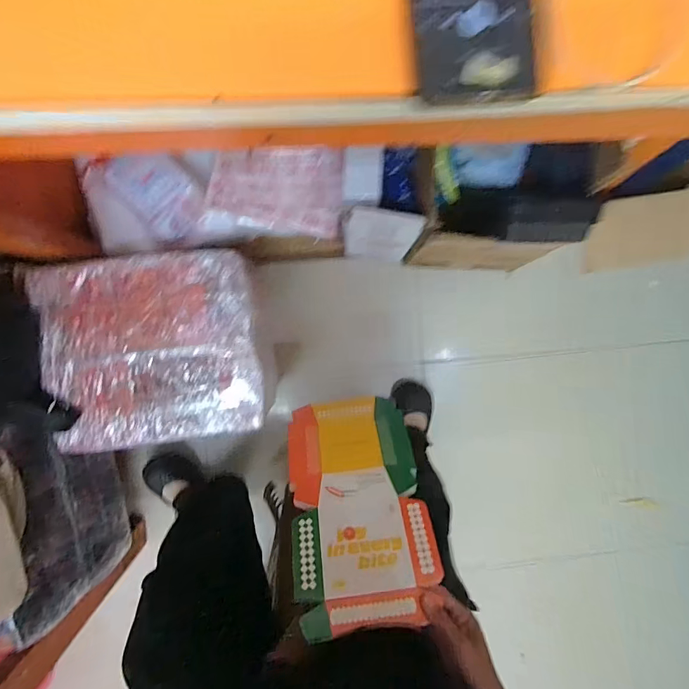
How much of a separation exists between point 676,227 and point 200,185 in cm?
97.2

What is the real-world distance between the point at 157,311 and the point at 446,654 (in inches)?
25.78

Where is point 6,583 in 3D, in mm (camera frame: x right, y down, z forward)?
(-513, 363, 629)

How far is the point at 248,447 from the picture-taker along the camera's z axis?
3.727ft

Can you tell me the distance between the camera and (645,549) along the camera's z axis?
131.1 cm

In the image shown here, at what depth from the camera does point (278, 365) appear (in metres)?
1.113

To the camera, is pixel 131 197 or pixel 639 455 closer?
pixel 131 197

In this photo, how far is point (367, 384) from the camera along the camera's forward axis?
1191 millimetres

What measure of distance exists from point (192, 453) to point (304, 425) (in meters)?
0.584

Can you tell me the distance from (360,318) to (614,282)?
0.766 m

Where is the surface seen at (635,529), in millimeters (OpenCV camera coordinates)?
(934, 595, 1330)

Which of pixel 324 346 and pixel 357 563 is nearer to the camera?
pixel 357 563

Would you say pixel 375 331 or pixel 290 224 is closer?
pixel 290 224

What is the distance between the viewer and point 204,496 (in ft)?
3.531

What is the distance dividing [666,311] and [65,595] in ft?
5.234

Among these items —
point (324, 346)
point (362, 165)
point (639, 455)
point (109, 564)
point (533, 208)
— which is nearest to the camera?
point (362, 165)

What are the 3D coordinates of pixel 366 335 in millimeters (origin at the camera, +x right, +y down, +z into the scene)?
(62, -27, 1161)

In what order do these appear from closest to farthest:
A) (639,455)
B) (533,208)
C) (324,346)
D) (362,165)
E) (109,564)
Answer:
(362,165)
(533,208)
(109,564)
(324,346)
(639,455)

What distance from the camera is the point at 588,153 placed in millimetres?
687

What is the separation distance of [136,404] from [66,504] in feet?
0.823

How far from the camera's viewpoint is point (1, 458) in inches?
25.11

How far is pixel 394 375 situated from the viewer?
1.184 meters

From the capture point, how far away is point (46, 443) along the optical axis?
75.6 cm
